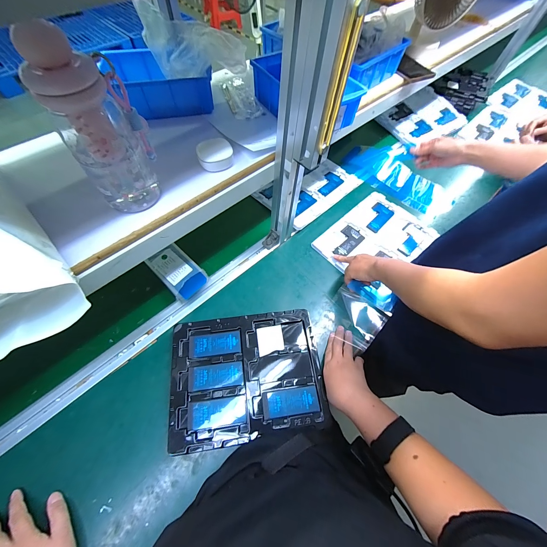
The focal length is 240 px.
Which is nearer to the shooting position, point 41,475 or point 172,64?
point 41,475

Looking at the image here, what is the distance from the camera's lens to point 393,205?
702mm

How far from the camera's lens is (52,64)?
0.229m

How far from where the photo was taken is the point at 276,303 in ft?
1.800

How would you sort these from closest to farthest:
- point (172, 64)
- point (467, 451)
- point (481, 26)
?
point (172, 64) → point (481, 26) → point (467, 451)

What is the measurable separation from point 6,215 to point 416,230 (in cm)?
78.7

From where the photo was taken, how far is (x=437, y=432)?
4.559 ft

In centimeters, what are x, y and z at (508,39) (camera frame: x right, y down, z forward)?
(95.8, -95.1, 99.3)

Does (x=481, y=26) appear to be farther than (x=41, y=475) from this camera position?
Yes

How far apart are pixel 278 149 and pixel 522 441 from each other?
173.8 cm

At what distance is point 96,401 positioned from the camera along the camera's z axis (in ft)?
1.444

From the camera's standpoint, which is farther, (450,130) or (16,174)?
(450,130)

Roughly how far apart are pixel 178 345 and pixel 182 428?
0.140 m

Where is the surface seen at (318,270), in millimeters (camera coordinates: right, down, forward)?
(109, -8, 593)

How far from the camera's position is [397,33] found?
0.517 meters

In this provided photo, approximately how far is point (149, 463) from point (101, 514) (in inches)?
3.34

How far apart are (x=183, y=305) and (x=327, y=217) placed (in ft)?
1.417

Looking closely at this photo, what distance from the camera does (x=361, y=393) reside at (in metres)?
0.379

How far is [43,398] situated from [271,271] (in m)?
0.492

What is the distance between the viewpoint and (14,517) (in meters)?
0.347

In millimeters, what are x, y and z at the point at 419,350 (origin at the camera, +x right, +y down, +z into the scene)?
(262, 138, 439)

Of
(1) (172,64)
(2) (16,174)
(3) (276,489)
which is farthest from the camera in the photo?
(1) (172,64)

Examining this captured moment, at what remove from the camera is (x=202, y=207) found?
0.403 m
